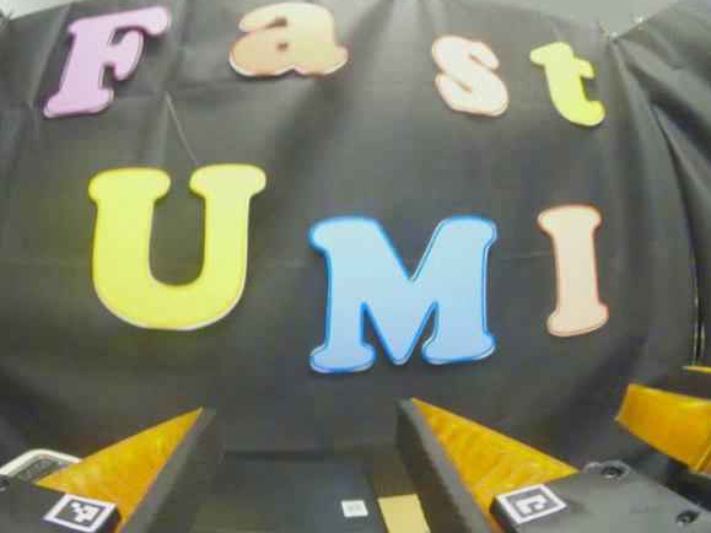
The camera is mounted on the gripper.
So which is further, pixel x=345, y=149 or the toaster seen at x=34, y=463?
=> Pixel x=345, y=149.
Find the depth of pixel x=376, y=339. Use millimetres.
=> 740mm.
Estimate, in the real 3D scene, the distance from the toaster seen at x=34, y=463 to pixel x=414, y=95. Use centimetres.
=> 107.9cm.
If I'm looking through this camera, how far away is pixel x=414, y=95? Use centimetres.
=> 77.6cm.
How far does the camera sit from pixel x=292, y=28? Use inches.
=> 29.2in.
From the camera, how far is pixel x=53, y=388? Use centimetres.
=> 59.3cm.
